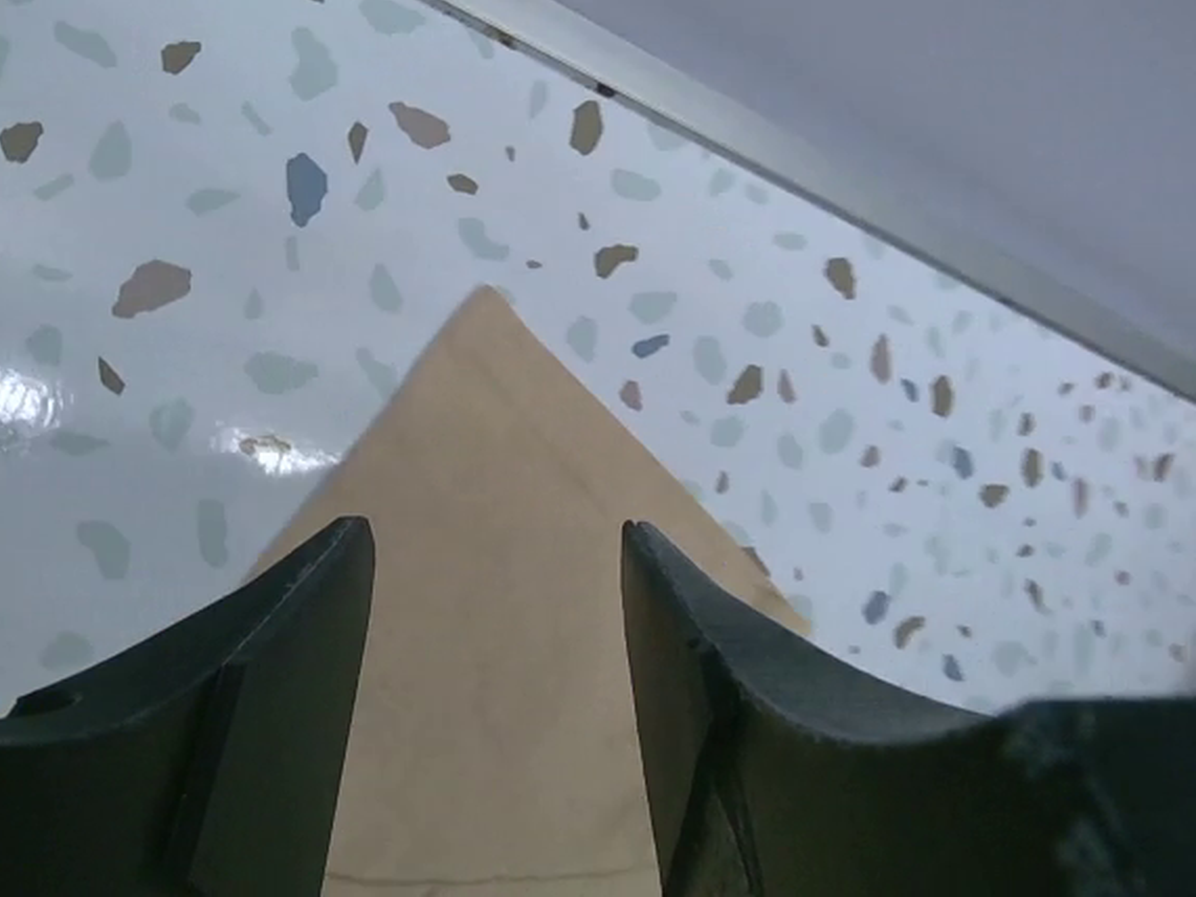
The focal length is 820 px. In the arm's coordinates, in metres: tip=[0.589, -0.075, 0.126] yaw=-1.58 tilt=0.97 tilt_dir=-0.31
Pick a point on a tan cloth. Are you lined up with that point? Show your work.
Tan cloth: pixel (495, 766)
Where the gripper would land if lowered vertically: (358, 502)
Gap right in the picture ≈ 0.048 m
Gap up in the picture ≈ -0.087 m
Picture right, in the arm's axes = (cos(yaw), sin(yaw)) = (cos(-1.58), sin(-1.58)) = (-0.009, -1.000)
Picture up, in the arm's axes = (-sin(yaw), cos(yaw)) = (1.000, -0.009)
Move = gap right × picture right + gap up × picture up = 0.048 × (-0.009, -1.000) + (-0.087) × (1.000, -0.009) = (-0.087, -0.047) m
New position = tip + move = (0.589, -0.075) + (-0.087, -0.047) = (0.502, -0.122) m
Length of the move = √((-0.087)² + (-0.047)²) = 0.099 m
Lined up (within 0.02 m)? 0.099 ≥ 0.02, so no
